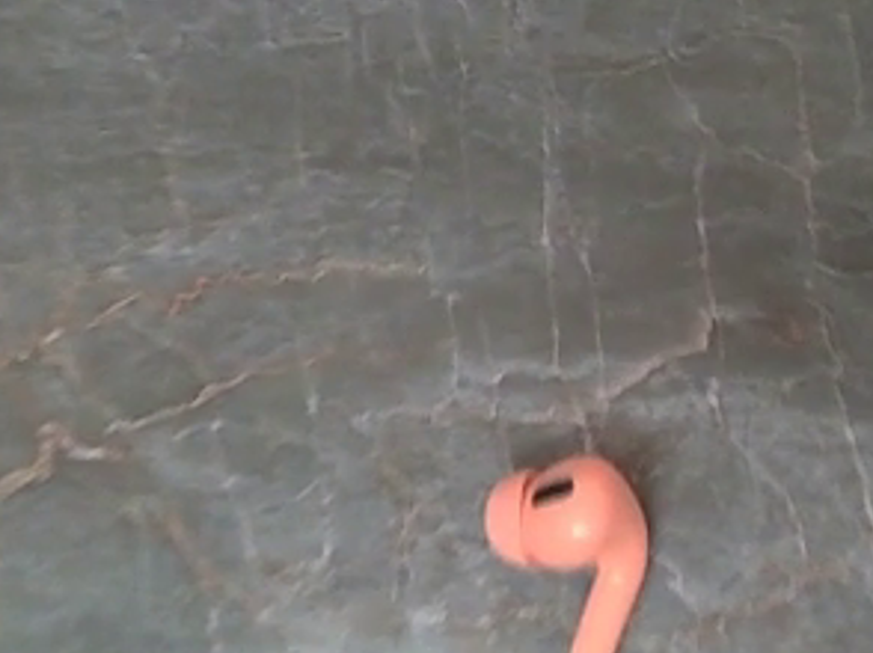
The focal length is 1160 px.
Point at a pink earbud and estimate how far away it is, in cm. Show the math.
Position in the image: (568, 514)
Edge pixels: (532, 474), (628, 616)
Size in the image = sqrt((628 - 532)^2 + (616 - 474)^2) = 171 px
Actual size: about 2.4 cm
Depth = focal length * actual size / size in the image = 1160 * 2.4 / 171 = 16.3 cm
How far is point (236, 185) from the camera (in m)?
0.171
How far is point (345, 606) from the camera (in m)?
0.177
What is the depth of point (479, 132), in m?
0.162
